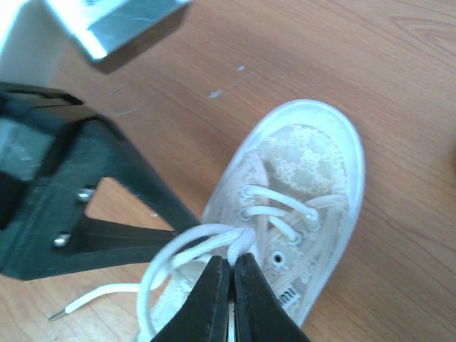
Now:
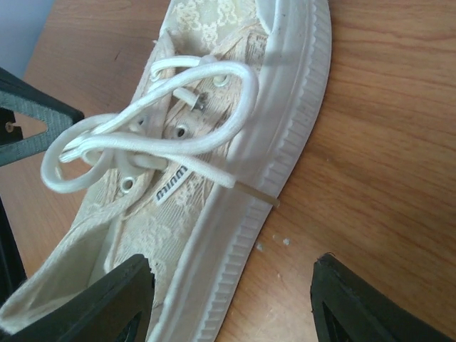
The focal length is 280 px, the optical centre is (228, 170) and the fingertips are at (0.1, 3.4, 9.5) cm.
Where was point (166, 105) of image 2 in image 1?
[265, 230]
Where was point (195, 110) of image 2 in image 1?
[294, 245]
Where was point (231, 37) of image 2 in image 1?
[326, 200]
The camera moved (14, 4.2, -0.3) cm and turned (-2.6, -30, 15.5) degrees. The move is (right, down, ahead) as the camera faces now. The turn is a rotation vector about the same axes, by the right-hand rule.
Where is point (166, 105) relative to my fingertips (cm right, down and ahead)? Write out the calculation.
In image 1: (265, 230)
Lens distortion: small
Corrected for the turn = (265, 230) rotated by (2.6, 30, -15.5) degrees = (459, 192)
Shift in x = 459 - 166 = 293 px
Pixels from centre = 459 - 228 = 231 px
Depth = (focal length × move right - pixels from centre × move ahead) / shift = (280 × 14 - 231 × (-0.3)) / 293 = (3920 - (-69.3)) / 293 = 3989.3 / 293 = 13.6 cm
Right of the camera = (x - centre x) × depth / focal length = (166 - 228) × 13.6 / 280 = -3.0 cm
Down from the camera = (y - centre y) × depth / focal length = (105 - 170) × 13.6 / 280 = -3.2 cm
From the fingertips = (right, down, depth) - fingertips = (-3.0, -3.2, 13.6) - (0.1, 3.4, 9.5) = (-3.1, -6.6, 4.1) cm
Would closing now pinch that exact spot? no
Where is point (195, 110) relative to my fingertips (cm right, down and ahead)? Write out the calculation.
In image 1: (294, 245)
Lens distortion: small
Corrected for the turn = (294, 245) rotated by (2.6, 30, -15.5) degrees = (513, 204)
Shift in x = 513 - 195 = 318 px
Pixels from centre = 513 - 228 = 285 px
Depth = (focal length × move right - pixels from centre × move ahead) / shift = (280 × 14 - 285 × (-0.3)) / 318 = (3920 - (-85.5)) / 318 = 4005.5 / 318 = 12.6 cm
Right of the camera = (x - centre x) × depth / focal length = (195 - 228) × 12.6 / 280 = -1.5 cm
Down from the camera = (y - centre y) × depth / focal length = (110 - 170) × 12.6 / 280 = -2.7 cm
From the fingertips = (right, down, depth) - fingertips = (-1.5, -2.7, 12.6) - (0.1, 3.4, 9.5) = (-1.6, -6.1, 3.1) cm
Would closing now pinch that exact spot? no
